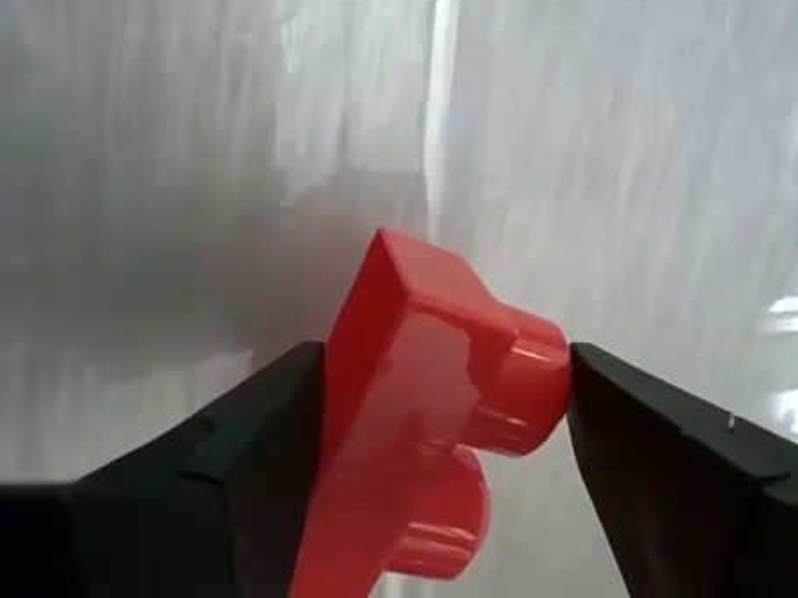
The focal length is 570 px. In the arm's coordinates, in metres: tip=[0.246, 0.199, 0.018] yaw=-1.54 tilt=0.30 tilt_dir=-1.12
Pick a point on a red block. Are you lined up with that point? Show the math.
Red block: at (430, 401)
Going straight down, the gripper lands at: (448, 374)
Error right in the image ≈ -0.010 m
Error up in the image ≈ 0.004 m
Image right, in the arm's axes = (cos(yaw), sin(yaw)) = (cos(-1.54), sin(-1.54)) = (0.031, -1.000)
Image up, in the arm's axes = (-sin(yaw), cos(yaw)) = (1.000, 0.031)
Move = error right × image right + error up × image up = -0.010 × (0.031, -1.000) + 0.004 × (1.000, 0.031) = (0.004, 0.010) m
Goal = tip + move = (0.246, 0.199) + (0.004, 0.010) = (0.250, 0.209) m
Distance to move = √(0.004² + 0.010²) = 0.011 m
Lined up (within 0.02 m)? 0.011 < 0.02, so yes
